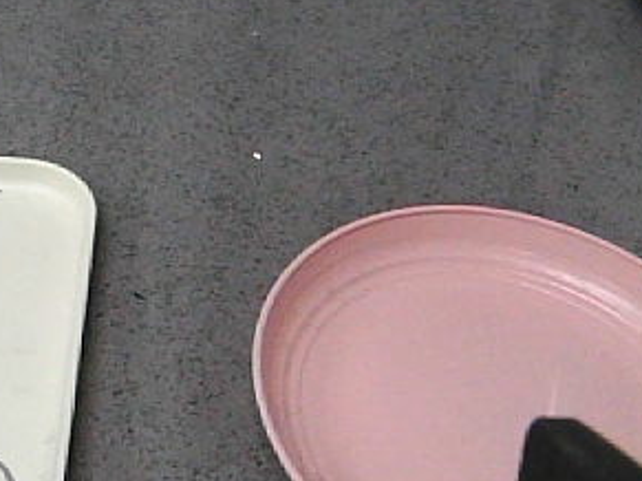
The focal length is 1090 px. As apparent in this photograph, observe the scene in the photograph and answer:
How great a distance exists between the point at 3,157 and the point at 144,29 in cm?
13.8

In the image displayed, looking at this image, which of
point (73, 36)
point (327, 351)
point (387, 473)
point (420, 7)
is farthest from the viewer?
point (420, 7)

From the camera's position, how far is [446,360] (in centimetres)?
45.0

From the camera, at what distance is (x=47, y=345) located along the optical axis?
42.5 centimetres

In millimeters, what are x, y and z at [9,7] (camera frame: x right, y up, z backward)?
(-178, 134, -610)

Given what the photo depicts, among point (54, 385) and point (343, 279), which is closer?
point (54, 385)

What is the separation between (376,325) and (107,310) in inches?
4.42

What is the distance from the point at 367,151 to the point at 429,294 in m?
0.11

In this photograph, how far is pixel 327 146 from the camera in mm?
554

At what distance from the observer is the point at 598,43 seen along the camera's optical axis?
0.66 m

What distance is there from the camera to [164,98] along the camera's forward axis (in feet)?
1.86

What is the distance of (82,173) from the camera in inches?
20.21

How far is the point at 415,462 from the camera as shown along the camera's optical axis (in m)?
0.41

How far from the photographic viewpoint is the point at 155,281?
1.534ft

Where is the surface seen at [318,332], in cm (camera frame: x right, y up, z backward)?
(-0.1, -3.7, -44.5)

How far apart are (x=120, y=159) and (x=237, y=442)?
6.83 inches

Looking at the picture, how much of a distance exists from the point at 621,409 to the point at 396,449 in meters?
0.09

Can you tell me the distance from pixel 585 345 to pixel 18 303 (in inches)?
9.20

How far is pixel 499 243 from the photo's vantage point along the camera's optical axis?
488 mm

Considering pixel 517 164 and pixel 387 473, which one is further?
pixel 517 164

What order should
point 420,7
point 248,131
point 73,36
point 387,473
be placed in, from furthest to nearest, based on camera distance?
point 420,7 > point 73,36 > point 248,131 > point 387,473

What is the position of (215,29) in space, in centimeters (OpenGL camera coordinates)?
(-6.1, 12.1, -62.1)

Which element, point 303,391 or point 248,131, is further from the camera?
point 248,131
